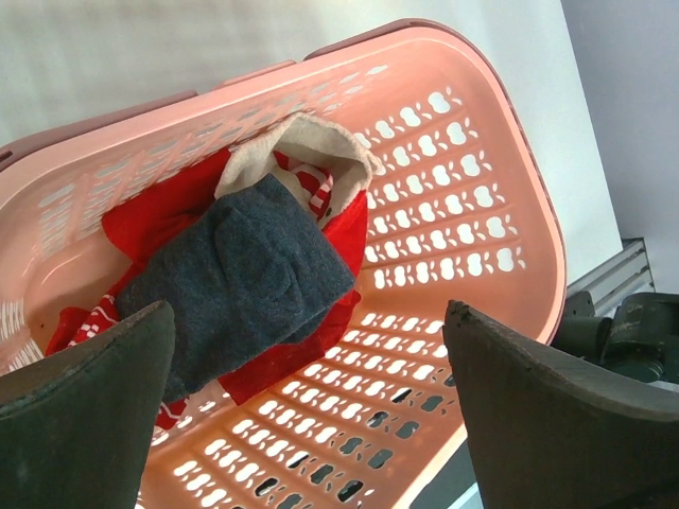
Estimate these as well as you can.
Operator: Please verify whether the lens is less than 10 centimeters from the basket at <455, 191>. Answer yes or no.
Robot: No
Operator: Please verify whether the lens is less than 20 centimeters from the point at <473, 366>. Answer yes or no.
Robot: Yes
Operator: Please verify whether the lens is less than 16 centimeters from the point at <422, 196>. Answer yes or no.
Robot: No
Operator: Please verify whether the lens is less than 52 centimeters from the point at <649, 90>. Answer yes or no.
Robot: No
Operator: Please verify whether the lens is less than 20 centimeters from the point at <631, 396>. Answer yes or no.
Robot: Yes
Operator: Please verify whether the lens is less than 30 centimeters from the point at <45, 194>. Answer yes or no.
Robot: Yes
